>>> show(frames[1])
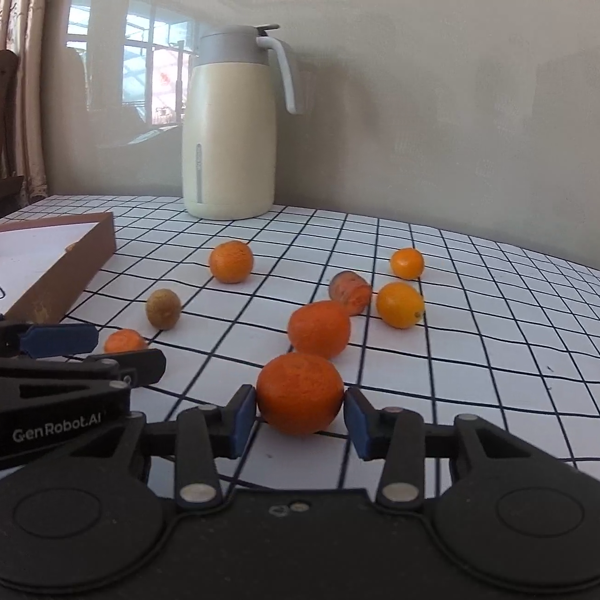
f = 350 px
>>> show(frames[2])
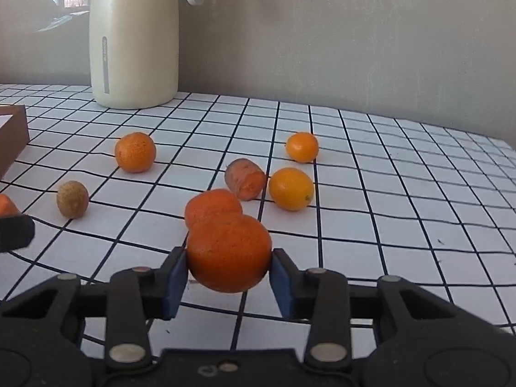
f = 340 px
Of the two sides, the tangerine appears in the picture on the left.
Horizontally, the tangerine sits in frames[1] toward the right.
